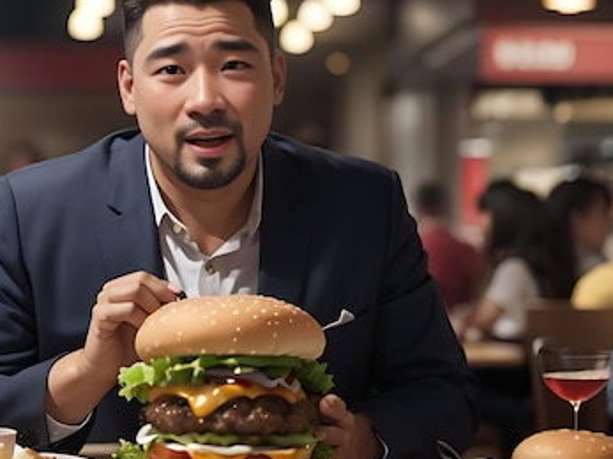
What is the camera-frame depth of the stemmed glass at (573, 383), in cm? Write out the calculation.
Edges: (574, 350), (574, 428)
Actual size parallel to the image plane ≈ 12.6 cm
Apparent size = 428 - 350 = 78 px
Focal length ≈ 1500 px
Distance = focal length · actual size / apparent size = 1500 · 12.6 / 78 = 242.3 cm
